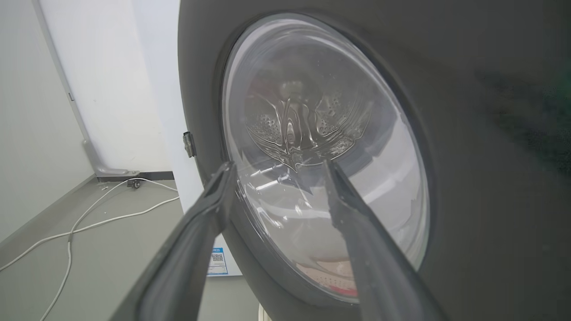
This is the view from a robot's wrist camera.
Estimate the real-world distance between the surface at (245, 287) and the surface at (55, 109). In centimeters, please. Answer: 107.7 centimeters
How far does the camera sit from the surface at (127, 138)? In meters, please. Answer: 1.064 meters
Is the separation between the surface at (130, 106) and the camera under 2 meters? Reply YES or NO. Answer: YES
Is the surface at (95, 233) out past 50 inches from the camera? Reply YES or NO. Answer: NO
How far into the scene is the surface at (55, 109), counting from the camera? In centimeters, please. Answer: 89.1 centimeters
